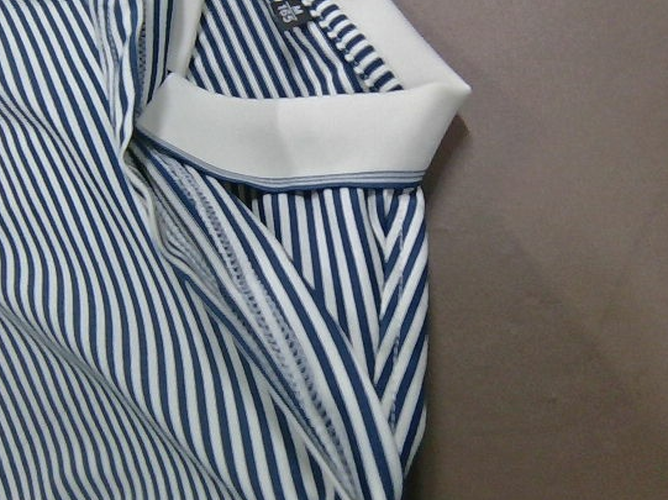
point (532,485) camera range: 205 mm
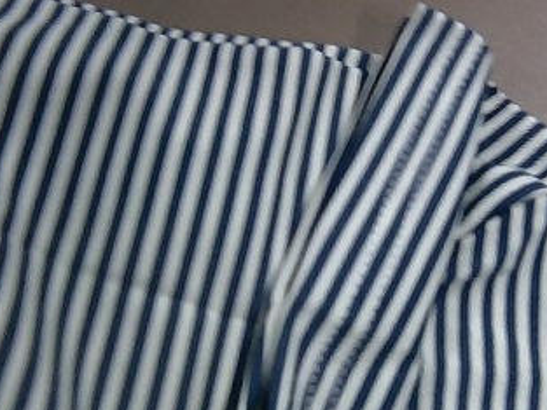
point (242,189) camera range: 202 mm
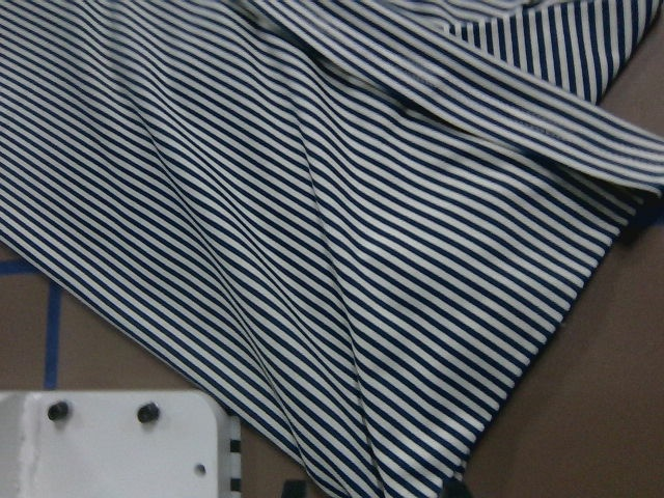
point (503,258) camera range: 270 mm
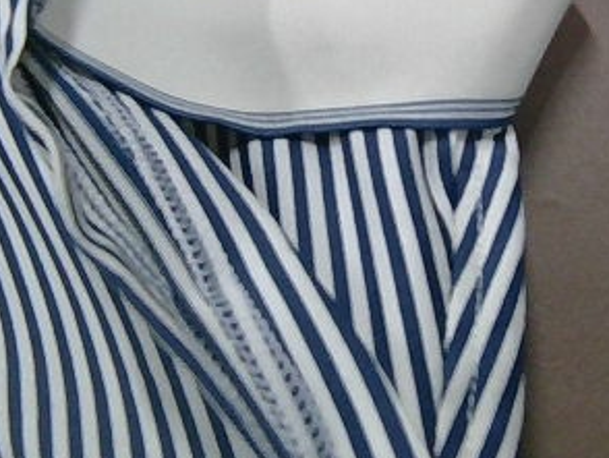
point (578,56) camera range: 220 mm
